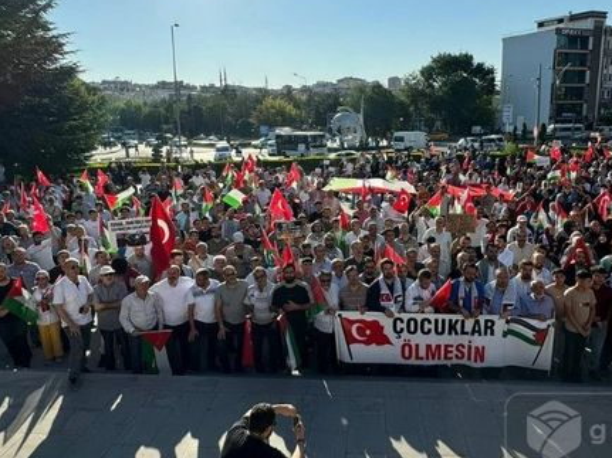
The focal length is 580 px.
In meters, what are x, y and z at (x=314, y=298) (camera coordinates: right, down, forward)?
(0.12, 0.92, 7.69)

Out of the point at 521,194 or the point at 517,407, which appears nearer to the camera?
the point at 517,407

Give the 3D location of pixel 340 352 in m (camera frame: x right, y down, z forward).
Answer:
(0.46, 1.64, 7.74)

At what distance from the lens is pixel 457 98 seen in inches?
2758

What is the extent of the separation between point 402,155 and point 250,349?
2773 cm

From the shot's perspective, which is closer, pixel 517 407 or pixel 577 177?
pixel 517 407

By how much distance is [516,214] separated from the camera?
1352 cm

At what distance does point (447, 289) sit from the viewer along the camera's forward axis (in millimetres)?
7381

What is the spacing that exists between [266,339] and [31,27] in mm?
23704

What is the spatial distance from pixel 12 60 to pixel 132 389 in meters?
22.5

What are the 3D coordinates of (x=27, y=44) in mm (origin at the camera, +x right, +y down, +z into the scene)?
(-12034, -8014, 25920)

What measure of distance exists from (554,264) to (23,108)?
85.1ft

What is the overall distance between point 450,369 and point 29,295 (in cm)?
580

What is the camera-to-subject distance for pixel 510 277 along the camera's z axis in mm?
7939

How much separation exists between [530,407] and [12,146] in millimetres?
26445

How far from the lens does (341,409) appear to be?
262 inches

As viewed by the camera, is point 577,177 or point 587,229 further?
point 577,177

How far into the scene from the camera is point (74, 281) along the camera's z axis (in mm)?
7819

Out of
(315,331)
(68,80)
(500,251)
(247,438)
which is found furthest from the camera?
(68,80)

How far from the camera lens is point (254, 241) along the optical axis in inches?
428

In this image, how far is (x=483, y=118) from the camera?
71355 millimetres

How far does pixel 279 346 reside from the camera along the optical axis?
794 centimetres

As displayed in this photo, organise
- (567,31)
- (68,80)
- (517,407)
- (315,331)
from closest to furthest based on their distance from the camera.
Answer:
1. (517,407)
2. (315,331)
3. (68,80)
4. (567,31)
